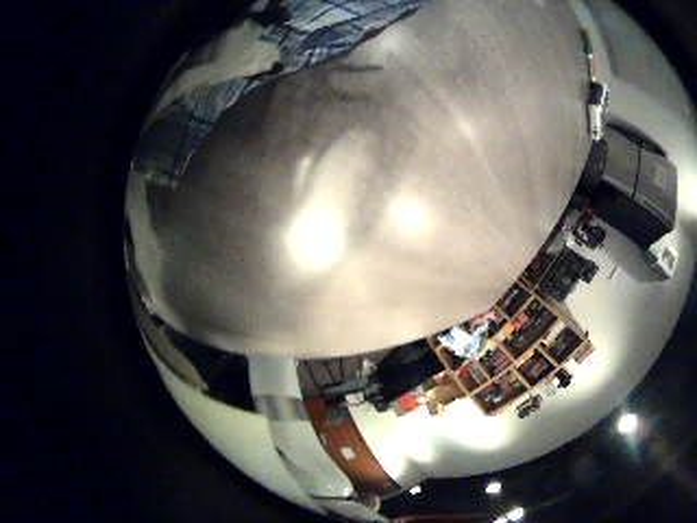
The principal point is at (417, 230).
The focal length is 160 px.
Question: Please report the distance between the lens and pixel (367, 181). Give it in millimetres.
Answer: 97 mm

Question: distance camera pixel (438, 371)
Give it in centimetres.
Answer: 178.1 cm

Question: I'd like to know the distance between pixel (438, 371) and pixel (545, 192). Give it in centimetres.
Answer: 251.5 cm

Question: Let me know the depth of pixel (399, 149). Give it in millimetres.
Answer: 97 mm

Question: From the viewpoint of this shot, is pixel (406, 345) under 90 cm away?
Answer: nope

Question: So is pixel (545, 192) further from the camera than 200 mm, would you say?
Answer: yep

